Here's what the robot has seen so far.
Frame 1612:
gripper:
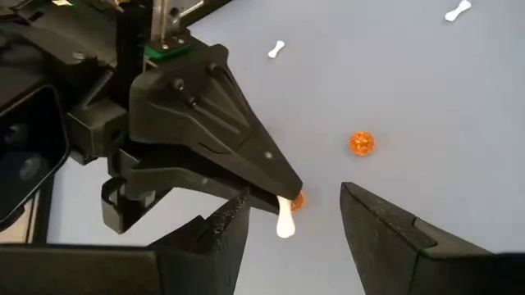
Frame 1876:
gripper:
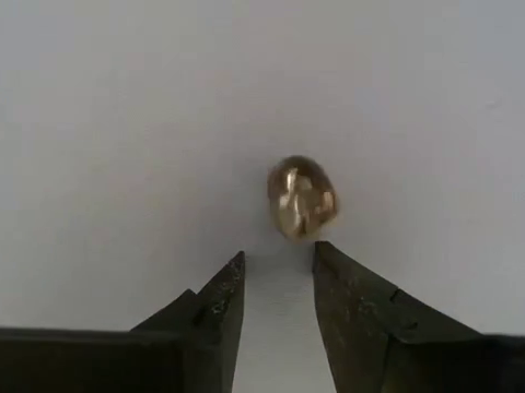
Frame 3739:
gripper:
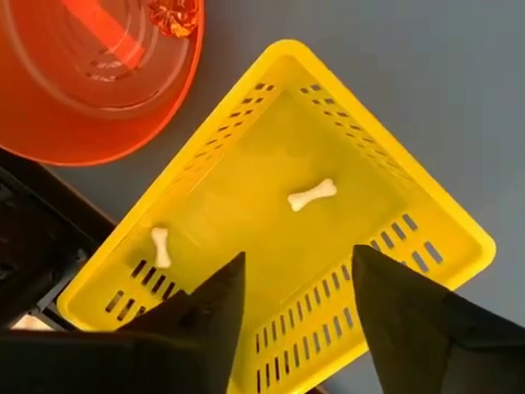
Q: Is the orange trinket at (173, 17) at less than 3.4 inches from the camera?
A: No
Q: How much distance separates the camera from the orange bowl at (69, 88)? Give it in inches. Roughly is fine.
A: That's 7 inches.
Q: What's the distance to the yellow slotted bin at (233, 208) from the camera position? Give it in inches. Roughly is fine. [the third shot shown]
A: The depth is 7 inches.
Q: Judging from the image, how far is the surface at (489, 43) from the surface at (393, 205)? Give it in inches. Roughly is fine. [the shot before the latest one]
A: Best guess: 2 inches.
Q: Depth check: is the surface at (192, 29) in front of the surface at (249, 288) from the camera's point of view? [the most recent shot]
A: Yes
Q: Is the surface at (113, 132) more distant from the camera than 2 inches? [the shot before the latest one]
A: Yes
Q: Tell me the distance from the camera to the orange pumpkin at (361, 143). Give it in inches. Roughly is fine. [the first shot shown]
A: 10 inches, roughly.
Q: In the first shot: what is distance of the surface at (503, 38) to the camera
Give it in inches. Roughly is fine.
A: It's 10 inches away.
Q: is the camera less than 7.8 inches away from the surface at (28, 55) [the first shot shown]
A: Yes
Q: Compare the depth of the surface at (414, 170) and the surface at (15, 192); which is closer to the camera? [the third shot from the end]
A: The surface at (15, 192) is closest.
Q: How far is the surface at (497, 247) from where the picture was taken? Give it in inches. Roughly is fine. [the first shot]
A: The camera is 8 inches from the surface at (497, 247).
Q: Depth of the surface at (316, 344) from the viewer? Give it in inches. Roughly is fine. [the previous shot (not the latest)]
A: It's 4 inches away.
